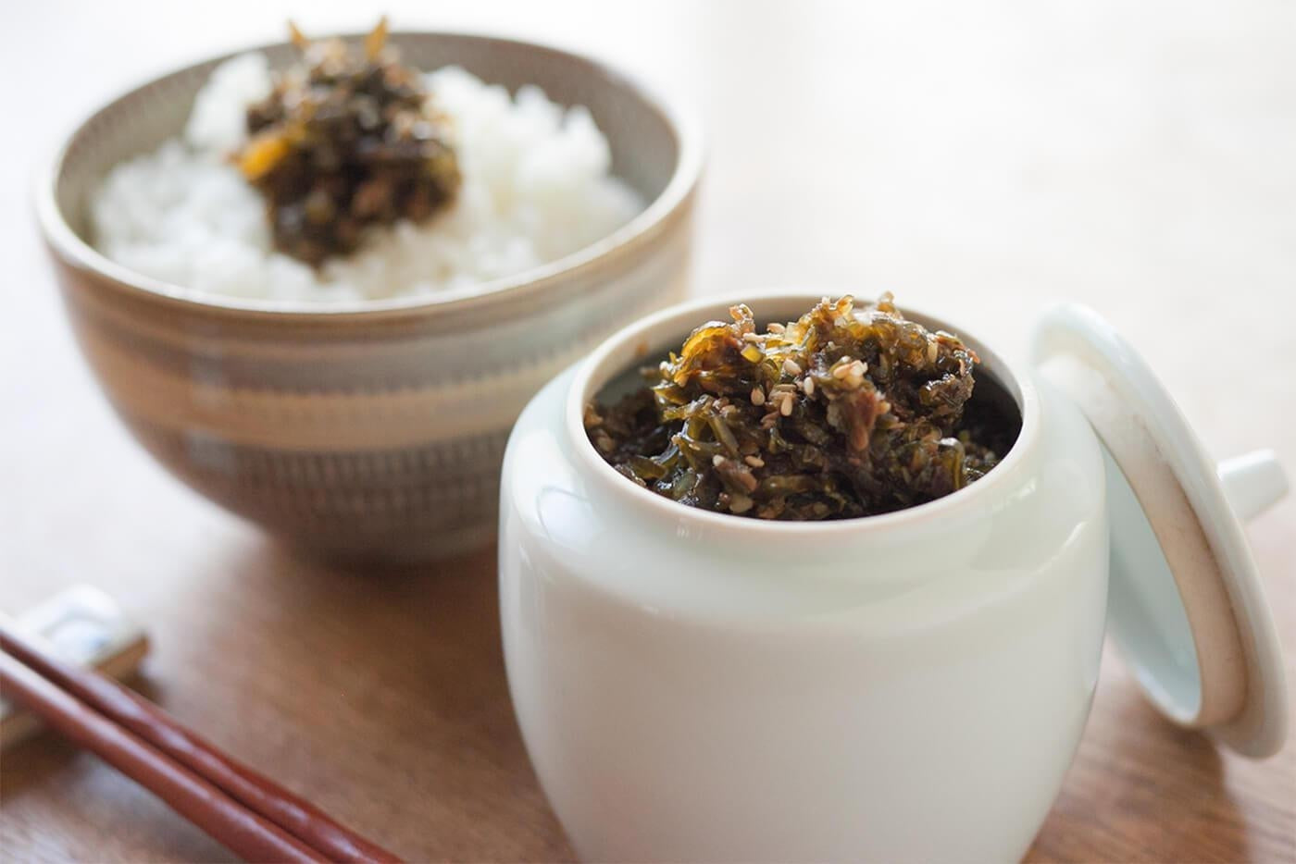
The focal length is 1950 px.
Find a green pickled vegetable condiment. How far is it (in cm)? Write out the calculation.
Pixel: (806, 414)
Edges: (589, 426), (1008, 418)
Apparent size = sqrt((1008 - 589)^2 + (426 - 418)^2) = 419 px
Real size: about 6.1 cm
Distance from the camera = focal length * real size / apparent size = 1950 * 6.1 / 419 = 28.4 cm
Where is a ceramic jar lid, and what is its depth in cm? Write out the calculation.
Pixel: (1176, 543)
Edges: (1078, 306), (1257, 757)
Apparent size = sqrt((1257 - 1078)^2 + (757 - 306)^2) = 485 px
Real size: about 7.6 cm
Distance from the camera = focal length * real size / apparent size = 1950 * 7.6 / 485 = 30.6 cm
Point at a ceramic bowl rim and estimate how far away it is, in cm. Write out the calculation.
Pixel: (408, 304)
Edges: (45, 237), (699, 175)
Apparent size = sqrt((699 - 45)^2 + (237 - 175)^2) = 657 px
Real size: about 11.5 cm
Distance from the camera = focal length * real size / apparent size = 1950 * 11.5 / 657 = 34.1 cm
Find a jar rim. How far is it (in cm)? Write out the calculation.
Pixel: (770, 530)
Edges: (567, 398), (1034, 449)
Apparent size = sqrt((1034 - 567)^2 + (449 - 398)^2) = 470 px
Real size: about 6.9 cm
Distance from the camera = focal length * real size / apparent size = 1950 * 6.9 / 470 = 28.6 cm
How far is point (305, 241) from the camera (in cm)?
38.4
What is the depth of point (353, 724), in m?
0.35
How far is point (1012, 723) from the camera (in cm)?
27.4
